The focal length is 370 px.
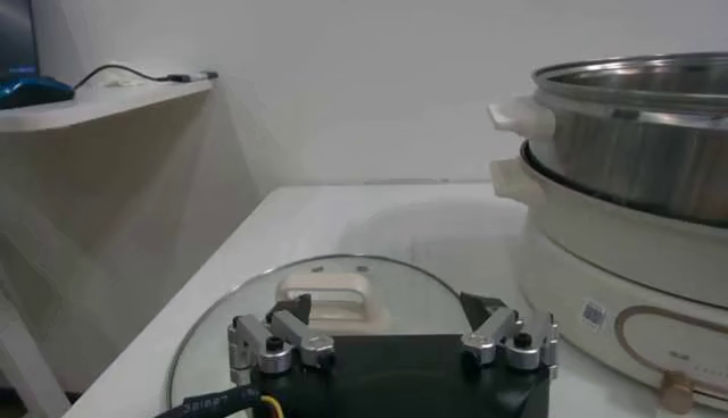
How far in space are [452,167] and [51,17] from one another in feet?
2.535

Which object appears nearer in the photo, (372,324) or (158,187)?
(372,324)

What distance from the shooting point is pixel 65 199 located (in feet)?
2.697

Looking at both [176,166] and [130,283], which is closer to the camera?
[176,166]

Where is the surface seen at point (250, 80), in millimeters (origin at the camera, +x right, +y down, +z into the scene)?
(-210, -238, 669)

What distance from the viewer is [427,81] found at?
631 mm

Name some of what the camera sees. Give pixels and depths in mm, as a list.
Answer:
- steamer (648, 157): 225 mm
- lid (203, 350): 359 mm
- white handle (327, 292): 354 mm

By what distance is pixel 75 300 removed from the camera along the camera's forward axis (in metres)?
0.959

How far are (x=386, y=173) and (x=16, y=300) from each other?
105.8 cm

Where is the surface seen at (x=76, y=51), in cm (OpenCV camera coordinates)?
(-54.1, -29.9, 68.7)

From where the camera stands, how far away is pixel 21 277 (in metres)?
0.948

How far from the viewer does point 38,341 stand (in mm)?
1050

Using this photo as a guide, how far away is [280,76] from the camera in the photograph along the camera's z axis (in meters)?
0.659

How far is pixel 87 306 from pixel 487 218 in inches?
40.21

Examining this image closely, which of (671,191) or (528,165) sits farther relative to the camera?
(528,165)

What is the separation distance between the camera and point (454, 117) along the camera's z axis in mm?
652

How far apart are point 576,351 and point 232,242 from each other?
0.453 meters

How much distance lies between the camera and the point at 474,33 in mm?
589
